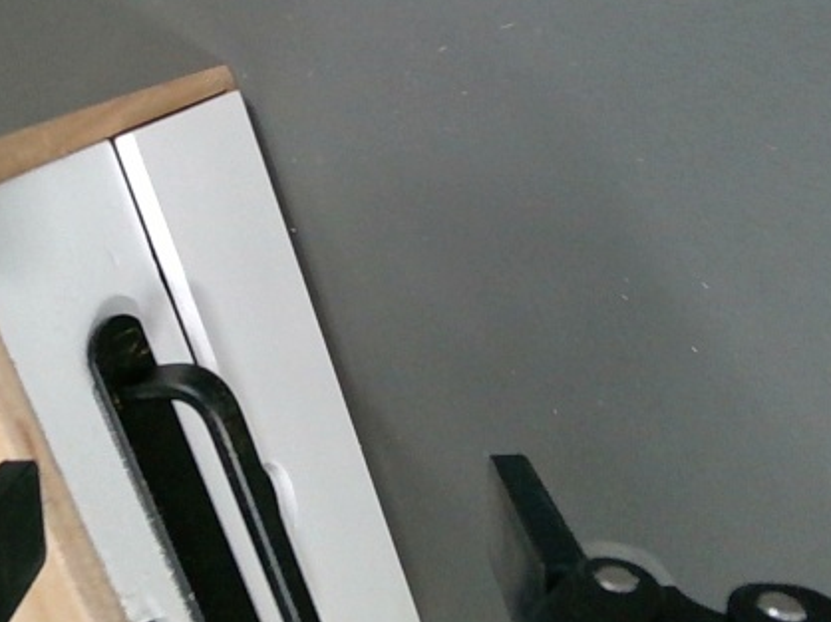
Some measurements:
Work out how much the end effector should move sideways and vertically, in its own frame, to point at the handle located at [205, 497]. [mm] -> left by 29 / down by 45
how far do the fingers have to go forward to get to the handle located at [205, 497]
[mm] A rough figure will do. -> 101
